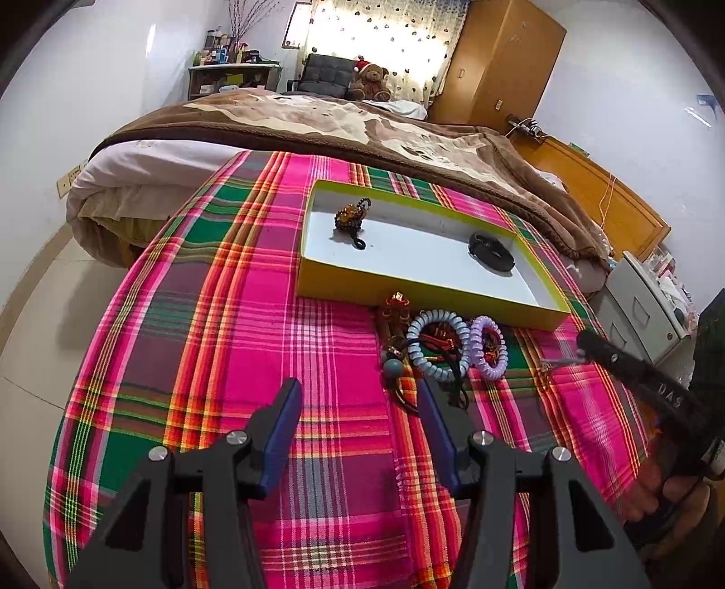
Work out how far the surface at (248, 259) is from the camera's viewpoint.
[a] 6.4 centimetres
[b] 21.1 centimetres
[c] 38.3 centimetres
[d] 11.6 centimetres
[b]
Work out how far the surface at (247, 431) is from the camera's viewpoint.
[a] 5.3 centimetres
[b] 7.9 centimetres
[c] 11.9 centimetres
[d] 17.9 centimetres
[b]
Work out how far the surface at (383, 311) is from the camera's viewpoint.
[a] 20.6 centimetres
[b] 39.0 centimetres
[a]
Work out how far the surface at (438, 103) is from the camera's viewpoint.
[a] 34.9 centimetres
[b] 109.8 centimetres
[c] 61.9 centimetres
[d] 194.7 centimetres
[d]
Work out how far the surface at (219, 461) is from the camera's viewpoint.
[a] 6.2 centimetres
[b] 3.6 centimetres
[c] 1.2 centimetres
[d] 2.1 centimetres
[a]
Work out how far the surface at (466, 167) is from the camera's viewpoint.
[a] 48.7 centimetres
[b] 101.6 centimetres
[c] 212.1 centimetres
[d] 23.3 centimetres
[b]
